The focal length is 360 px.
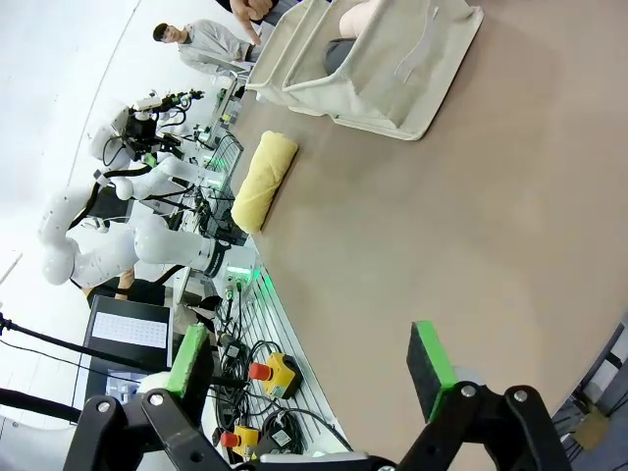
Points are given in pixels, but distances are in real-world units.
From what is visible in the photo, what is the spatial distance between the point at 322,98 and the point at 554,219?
0.331 meters

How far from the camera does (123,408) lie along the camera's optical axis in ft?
0.290

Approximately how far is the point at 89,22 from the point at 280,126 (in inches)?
171.40

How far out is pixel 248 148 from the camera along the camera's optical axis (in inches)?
46.06

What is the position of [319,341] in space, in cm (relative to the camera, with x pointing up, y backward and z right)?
(-13.4, -46.7, 0.6)

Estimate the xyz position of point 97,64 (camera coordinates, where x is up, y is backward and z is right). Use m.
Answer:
(2.259, -3.518, -2.753)

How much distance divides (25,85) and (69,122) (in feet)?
2.965

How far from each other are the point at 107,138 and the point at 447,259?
88.9 cm

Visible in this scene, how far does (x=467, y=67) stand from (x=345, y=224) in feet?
0.889

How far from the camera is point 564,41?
251mm

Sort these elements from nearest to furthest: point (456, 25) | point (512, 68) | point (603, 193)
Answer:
point (603, 193) < point (512, 68) < point (456, 25)

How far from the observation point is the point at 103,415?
0.257 feet

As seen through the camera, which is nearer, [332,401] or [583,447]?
[332,401]

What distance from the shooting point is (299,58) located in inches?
22.46

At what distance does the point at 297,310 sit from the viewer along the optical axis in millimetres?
545

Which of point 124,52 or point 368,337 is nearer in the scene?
point 368,337

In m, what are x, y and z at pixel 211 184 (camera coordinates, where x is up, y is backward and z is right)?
(0.369, -2.203, -0.663)

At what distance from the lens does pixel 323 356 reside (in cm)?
45.2

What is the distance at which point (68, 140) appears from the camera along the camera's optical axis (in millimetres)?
3705

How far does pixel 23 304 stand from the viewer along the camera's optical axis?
2.815m

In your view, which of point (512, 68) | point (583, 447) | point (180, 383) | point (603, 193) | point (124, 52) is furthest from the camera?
point (124, 52)

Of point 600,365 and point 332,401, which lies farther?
point 600,365

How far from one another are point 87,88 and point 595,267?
499.0 cm
